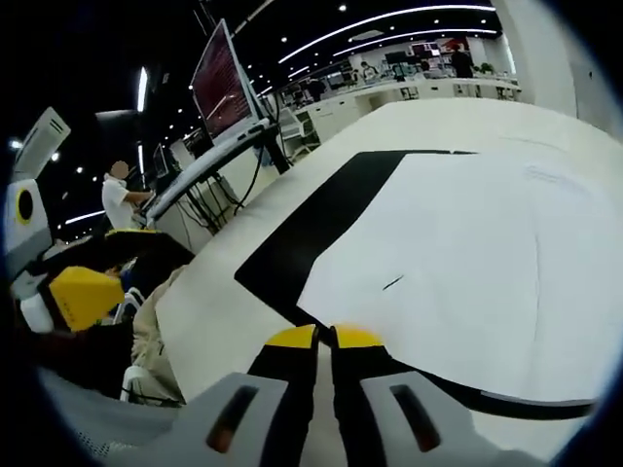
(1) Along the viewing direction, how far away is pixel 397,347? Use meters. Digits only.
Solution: 0.105
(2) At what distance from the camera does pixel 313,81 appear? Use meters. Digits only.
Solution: 3.753
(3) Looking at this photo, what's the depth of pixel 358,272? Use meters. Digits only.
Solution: 0.164
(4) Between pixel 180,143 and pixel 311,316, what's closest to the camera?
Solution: pixel 311,316
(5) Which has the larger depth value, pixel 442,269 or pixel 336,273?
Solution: pixel 336,273
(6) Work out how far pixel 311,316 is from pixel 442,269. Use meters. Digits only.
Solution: 0.106
